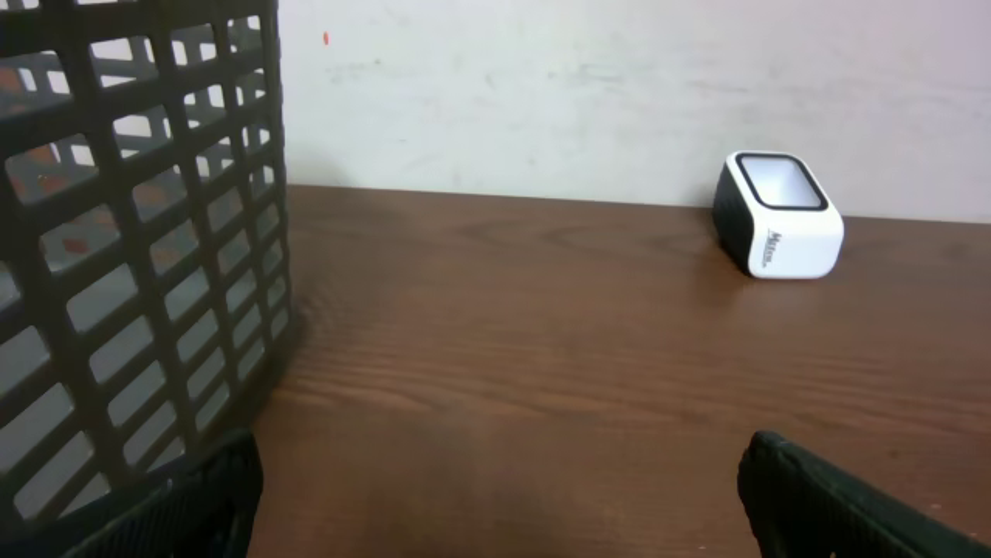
- fingertip-to-white barcode scanner lateral offset: right by 0.243 m
- the white barcode scanner depth along approach from the gripper tips: 0.348 m
